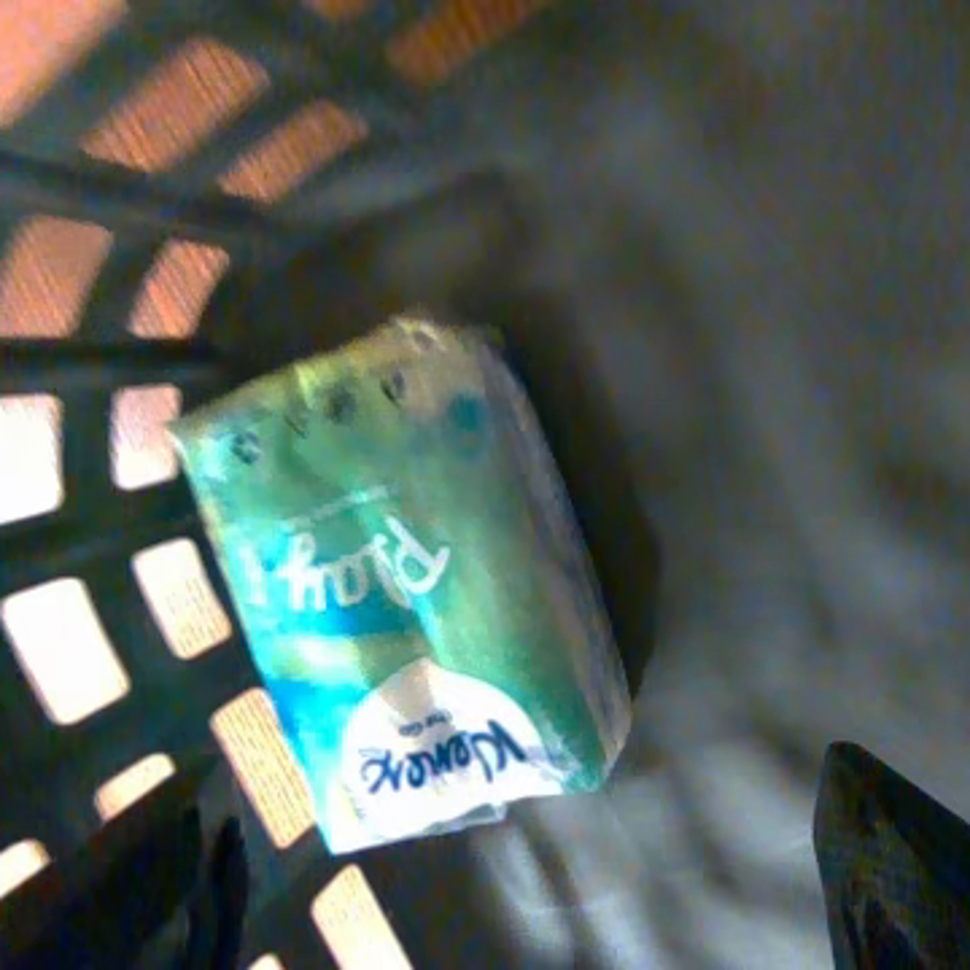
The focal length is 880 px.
Query: How far to the side of the end effector does the green packet at pixel (365, 459) lie? A rough figure will do.
Result: left 23 mm
Query: In this picture, how far from the camera is the green packet at pixel (365, 459)? A rough figure will do.
Result: 126 mm
Query: Am I supposed to move up or down in my camera frame to point at the green packet at pixel (365, 459)?
Result: up
